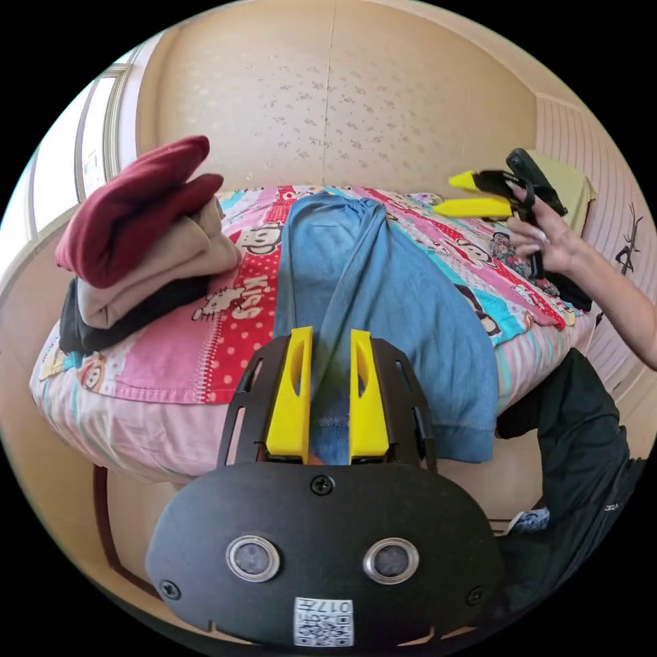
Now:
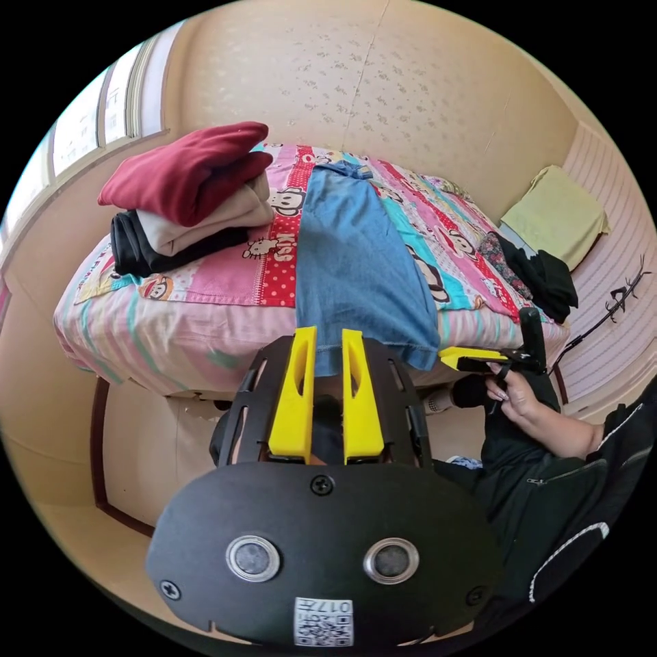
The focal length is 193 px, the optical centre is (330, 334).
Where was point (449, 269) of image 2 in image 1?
[478, 285]
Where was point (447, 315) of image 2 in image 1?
[503, 352]
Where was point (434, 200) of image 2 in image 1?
[428, 214]
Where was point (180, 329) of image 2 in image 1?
[116, 435]
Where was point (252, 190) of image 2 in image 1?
[197, 225]
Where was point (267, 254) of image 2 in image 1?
[225, 311]
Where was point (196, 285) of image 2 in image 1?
[128, 371]
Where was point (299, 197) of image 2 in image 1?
[276, 231]
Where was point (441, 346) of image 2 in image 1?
[503, 400]
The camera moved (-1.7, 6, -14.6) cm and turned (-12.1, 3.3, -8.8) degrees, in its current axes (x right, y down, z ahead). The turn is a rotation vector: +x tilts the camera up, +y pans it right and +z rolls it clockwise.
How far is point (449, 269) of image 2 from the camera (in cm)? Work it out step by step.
In image 1: (478, 285)
Lens distortion: too large to triangulate
Estimated depth ≈ 50.6 cm
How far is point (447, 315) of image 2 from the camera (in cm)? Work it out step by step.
In image 1: (503, 352)
Lens distortion: too large to triangulate
Estimated depth ≈ 39.0 cm
